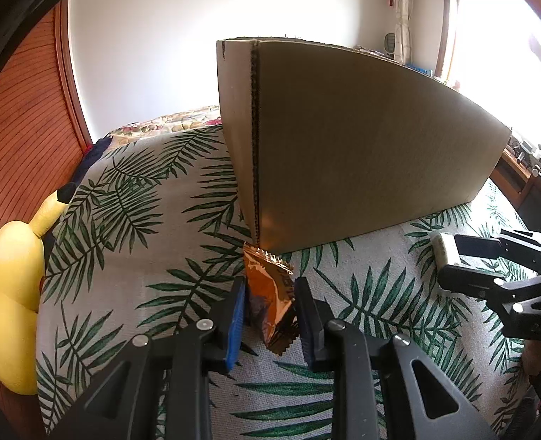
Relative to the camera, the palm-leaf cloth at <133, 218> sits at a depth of sixteen centimetres.
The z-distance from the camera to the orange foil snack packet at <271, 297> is ten centimetres.
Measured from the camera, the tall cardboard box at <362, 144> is nine centimetres away.
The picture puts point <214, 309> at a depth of nine centimetres.
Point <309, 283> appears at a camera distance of thirteen centimetres.
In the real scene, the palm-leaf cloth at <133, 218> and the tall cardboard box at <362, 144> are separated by eighteen centimetres, point to point.
